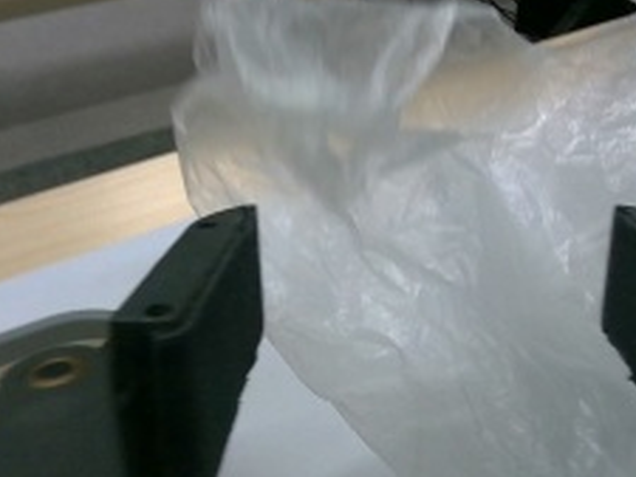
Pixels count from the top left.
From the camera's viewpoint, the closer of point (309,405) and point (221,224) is point (221,224).
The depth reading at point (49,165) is 163.9 centimeters.
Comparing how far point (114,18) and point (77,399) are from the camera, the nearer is point (77,399).
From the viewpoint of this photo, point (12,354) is 21.5 centimeters away.
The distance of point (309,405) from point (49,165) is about 154.2 centimeters.
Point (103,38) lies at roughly 212.9 centimeters from the camera.
